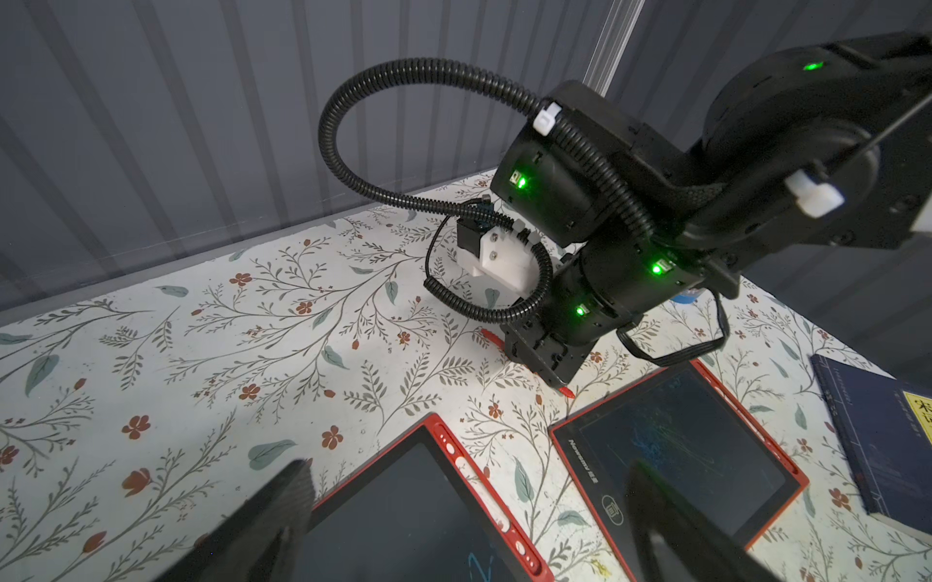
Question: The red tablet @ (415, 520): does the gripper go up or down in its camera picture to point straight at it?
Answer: down

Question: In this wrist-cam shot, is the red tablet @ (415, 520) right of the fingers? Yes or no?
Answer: no

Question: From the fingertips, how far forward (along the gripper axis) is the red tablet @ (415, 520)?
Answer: about 3.1 inches

